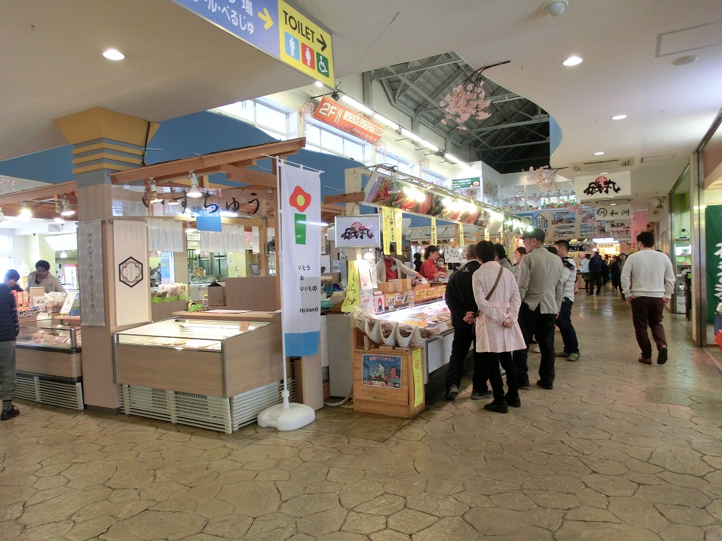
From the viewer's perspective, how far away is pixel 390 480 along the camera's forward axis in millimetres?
3467

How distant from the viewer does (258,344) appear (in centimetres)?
487

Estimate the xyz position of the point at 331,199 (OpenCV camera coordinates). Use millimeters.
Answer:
(-420, -1006, 6629)

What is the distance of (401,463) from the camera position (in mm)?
3742

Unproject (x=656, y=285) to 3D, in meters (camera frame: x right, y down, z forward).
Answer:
(4.18, 0.22, 6.68)

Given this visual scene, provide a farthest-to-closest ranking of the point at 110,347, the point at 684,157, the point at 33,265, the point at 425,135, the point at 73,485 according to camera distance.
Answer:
the point at 425,135 > the point at 33,265 > the point at 684,157 > the point at 110,347 > the point at 73,485

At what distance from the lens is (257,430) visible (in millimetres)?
4637

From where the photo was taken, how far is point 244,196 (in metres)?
6.96

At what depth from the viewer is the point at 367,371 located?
16.3 feet

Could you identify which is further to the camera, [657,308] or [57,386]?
[657,308]

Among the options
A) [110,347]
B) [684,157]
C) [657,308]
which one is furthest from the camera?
[684,157]

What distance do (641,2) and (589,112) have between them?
2774mm

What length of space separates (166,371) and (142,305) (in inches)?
45.8

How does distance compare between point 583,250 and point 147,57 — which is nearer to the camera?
point 147,57

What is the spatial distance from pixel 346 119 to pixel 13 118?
9880mm

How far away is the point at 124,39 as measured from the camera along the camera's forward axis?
3.60 metres

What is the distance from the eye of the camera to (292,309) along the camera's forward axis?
4.75 metres

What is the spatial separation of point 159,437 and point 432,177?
842 inches

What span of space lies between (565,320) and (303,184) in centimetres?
463

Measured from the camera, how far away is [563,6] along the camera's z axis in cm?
342

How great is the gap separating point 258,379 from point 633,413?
3.79 m

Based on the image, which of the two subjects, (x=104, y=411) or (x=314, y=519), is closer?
(x=314, y=519)

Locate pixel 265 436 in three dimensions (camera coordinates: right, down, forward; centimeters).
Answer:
(-90, 157, 446)
